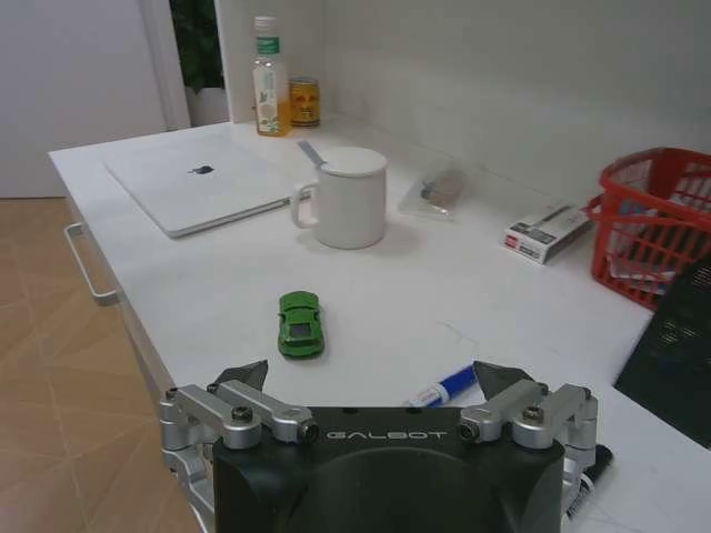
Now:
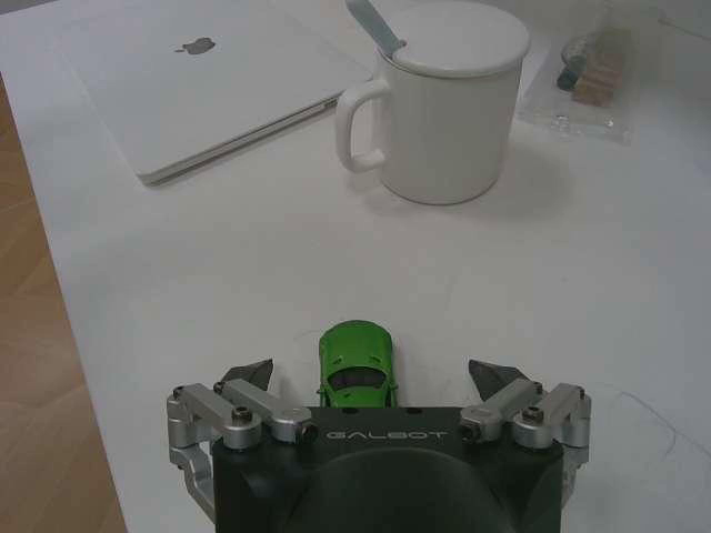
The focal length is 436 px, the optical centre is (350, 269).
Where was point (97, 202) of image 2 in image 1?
[140, 247]
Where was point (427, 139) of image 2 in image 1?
[339, 209]
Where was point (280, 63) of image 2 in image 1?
[256, 181]
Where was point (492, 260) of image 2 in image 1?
[377, 272]
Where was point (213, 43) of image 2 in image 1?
[212, 169]
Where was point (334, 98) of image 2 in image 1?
[288, 198]
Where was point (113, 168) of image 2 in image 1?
[149, 230]
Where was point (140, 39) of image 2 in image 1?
[162, 165]
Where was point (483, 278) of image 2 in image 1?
[371, 279]
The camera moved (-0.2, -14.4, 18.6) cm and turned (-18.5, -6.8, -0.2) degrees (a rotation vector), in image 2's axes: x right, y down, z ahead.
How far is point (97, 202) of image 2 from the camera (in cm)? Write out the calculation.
Match in image 1: (140, 247)
Lens distortion: small
Corrected for the turn = (140, 247) rotated by (18.5, 6.8, 0.2) degrees = (189, 102)
Parallax in y = 102 - 202 = -100 px
Pixels from centre = 102 - 269 = -167 px
Depth = (focal length * move down - pixels from centre * move ahead) / parallax = (436 * (-14.4) - (-167) * 18.6) / (-100) = (-6278.4 - (-3106.2)) / (-100) = -3172.2 / (-100) = 31.7 cm
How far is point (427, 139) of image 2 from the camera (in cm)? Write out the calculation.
Match in image 1: (339, 209)
Lens distortion: small
Corrected for the turn = (339, 209) rotated by (18.5, 6.8, 0.2) degrees = (393, 52)
Parallax in y = 52 - 139 = -87 px
Pixels from centre = 52 - 269 = -217 px
Depth = (focal length * move down - pixels from centre * move ahead) / parallax = (436 * (-14.4) - (-217) * 18.6) / (-87) = (-6278.4 - (-4036.2)) / (-87) = -2242.2 / (-87) = 25.8 cm
